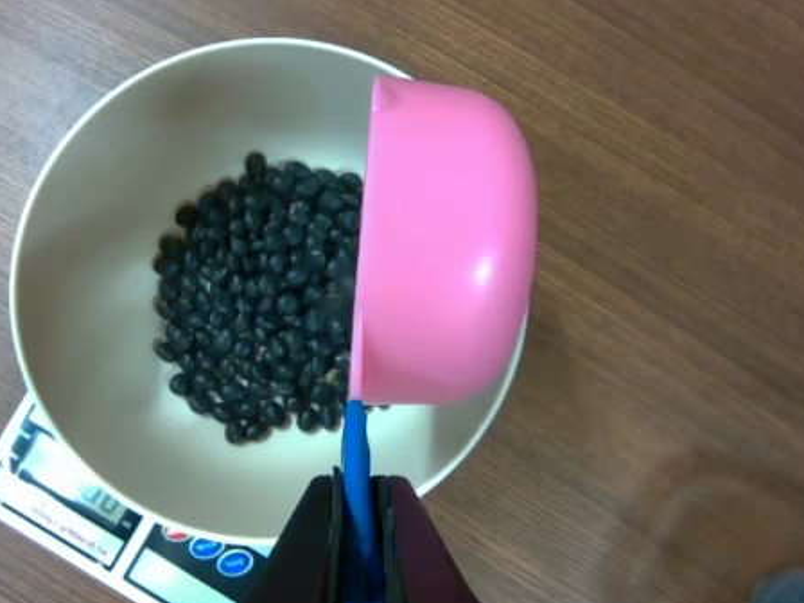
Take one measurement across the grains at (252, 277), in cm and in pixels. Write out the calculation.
True size: about 12.2 cm
Edge pixels: (239, 444), (263, 156)
Apparent size = sqrt((263 - 239)^2 + (444 - 156)^2) = 289 px
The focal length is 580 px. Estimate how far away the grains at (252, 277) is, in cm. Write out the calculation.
Depth = focal length * true size / apparent size = 580 * 12.2 / 289 = 24.5 cm
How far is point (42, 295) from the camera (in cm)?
19.2
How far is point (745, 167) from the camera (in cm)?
31.6
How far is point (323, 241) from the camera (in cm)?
24.5
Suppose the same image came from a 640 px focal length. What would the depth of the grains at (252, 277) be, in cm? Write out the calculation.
Depth = focal length * true size / apparent size = 640 * 12.2 / 289 = 27.0 cm
